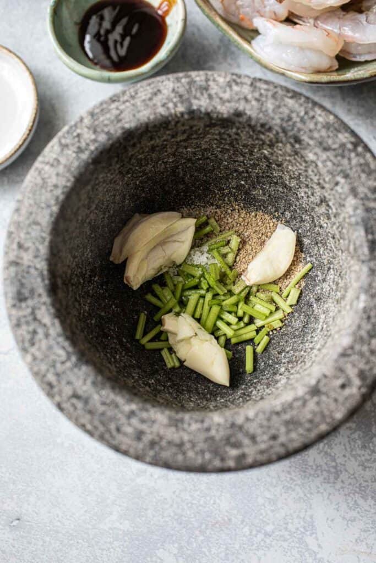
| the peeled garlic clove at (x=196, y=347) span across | 1.5 centimetres. |
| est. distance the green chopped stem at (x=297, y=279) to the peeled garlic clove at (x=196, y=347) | 4.7 centimetres. |
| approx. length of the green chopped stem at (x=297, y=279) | 1.6 centimetres. |
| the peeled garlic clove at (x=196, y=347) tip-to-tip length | 3.5 centimetres. |
